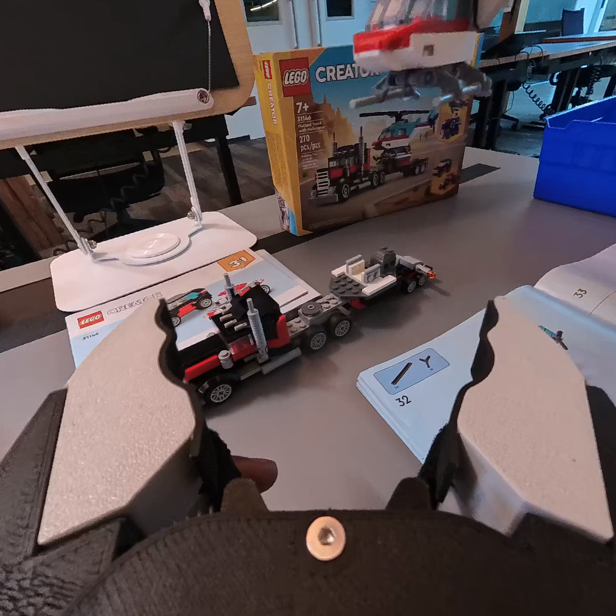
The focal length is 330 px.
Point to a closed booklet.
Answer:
(128,314)

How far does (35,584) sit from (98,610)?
0.01 m

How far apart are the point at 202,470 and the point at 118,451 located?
0.02 m

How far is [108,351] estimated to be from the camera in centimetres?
9.5

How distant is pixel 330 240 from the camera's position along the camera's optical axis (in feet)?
1.37

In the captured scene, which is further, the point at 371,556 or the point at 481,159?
the point at 481,159

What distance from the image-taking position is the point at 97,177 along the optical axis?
1.49 metres

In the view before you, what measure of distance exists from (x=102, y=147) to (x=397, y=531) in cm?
176.0

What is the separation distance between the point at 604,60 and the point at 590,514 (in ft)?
15.36

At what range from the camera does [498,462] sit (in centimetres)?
6.1

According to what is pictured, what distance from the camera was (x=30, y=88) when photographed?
0.971 feet

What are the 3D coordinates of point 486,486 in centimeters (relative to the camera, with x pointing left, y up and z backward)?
(-3.5, -3.4, -6.0)

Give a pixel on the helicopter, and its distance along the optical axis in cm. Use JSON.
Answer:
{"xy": [413, 30], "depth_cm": 10.6}

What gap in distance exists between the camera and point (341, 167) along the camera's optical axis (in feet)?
1.32

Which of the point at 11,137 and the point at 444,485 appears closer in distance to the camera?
the point at 444,485

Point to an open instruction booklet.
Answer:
(574,344)

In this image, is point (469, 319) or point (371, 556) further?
point (469, 319)

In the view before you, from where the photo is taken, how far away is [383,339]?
0.874 feet

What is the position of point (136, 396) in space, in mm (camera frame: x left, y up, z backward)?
(40, -21, -81)

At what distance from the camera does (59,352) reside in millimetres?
300
